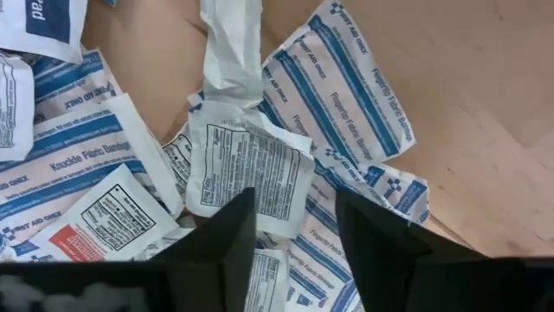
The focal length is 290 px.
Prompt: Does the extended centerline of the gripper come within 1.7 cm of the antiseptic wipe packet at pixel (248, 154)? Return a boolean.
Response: False

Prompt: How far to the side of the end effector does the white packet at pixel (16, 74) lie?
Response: Left by 98 mm

